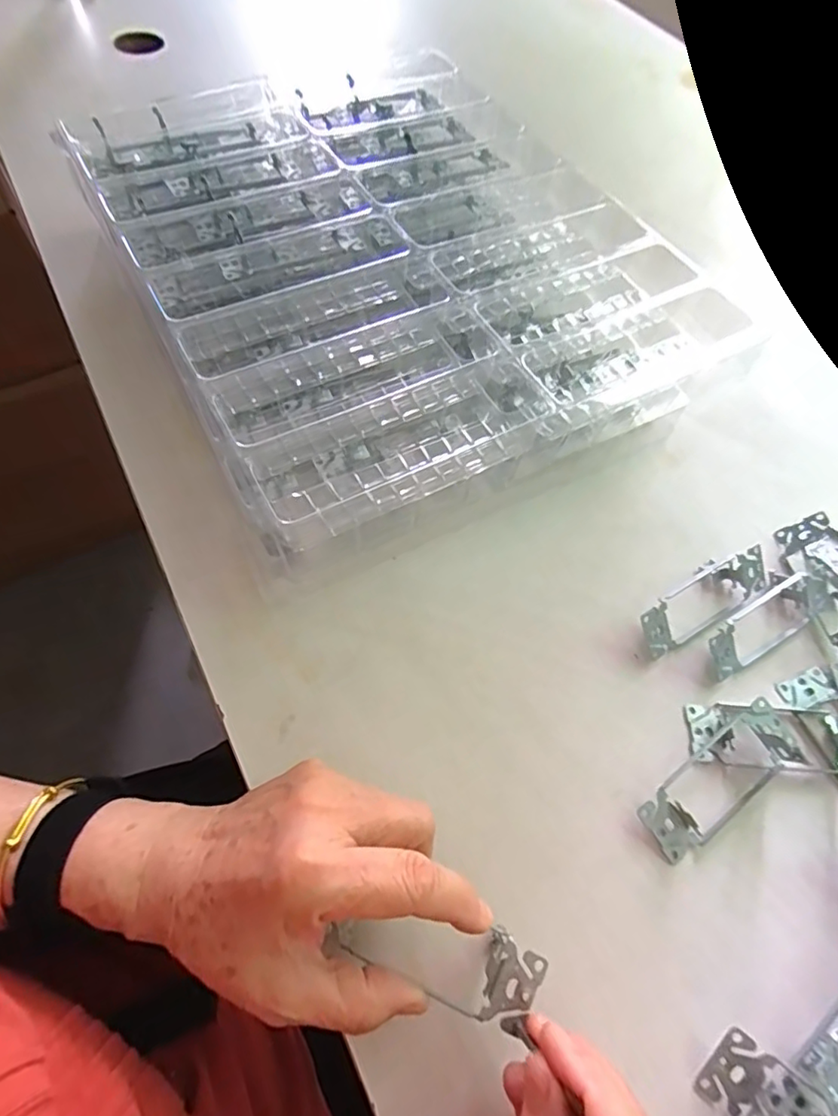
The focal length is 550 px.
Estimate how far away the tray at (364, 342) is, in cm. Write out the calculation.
Edge pixels: (242, 85), (464, 513)
Physical span ≈ 37.5 cm
Apparent span = sqrt((464 - 242)^2 + (513 - 85)^2) = 482 px
Distance from the camera = focal length * physical span / apparent span = 550 * 37.5 / 482 = 42.8 cm
